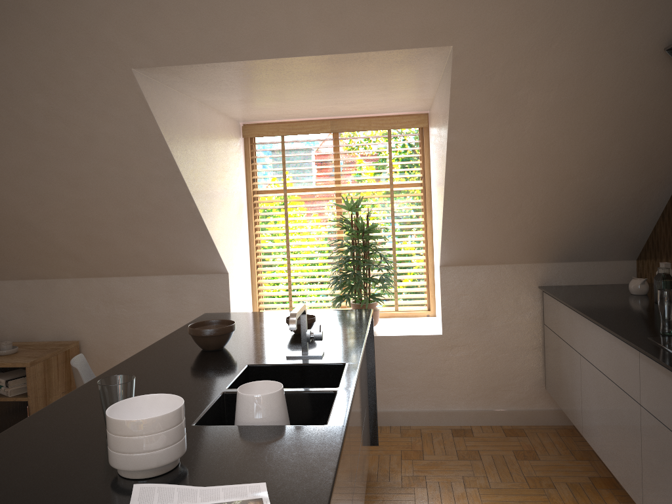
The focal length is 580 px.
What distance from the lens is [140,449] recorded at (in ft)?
4.34

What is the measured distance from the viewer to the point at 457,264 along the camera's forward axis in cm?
387

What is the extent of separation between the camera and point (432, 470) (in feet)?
10.8

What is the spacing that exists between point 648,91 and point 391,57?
1192 millimetres

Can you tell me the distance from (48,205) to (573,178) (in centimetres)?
304

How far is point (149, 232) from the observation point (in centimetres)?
369

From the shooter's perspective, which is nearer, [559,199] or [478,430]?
[559,199]

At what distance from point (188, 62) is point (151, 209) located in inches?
45.7

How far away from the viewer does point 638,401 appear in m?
2.32

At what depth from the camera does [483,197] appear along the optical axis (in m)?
3.31

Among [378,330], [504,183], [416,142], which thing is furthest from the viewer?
[416,142]

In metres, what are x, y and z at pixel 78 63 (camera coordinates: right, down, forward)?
(-1.18, -0.75, 2.65)

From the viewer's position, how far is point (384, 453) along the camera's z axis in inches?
139

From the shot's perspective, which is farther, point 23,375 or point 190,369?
point 23,375

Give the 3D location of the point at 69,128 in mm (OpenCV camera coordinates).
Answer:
(-1368, -508, 2982)

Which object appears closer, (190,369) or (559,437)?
(190,369)

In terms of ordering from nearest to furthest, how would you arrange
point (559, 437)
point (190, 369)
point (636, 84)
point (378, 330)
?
point (190, 369), point (636, 84), point (559, 437), point (378, 330)

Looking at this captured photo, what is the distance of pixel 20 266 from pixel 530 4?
365 centimetres

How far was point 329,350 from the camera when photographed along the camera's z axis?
2441 millimetres

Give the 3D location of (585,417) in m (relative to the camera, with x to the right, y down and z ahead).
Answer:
(1.29, 0.98, 3.00)

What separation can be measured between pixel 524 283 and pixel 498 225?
1.86 ft

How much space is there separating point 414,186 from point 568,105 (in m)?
1.88

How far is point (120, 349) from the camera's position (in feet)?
13.7
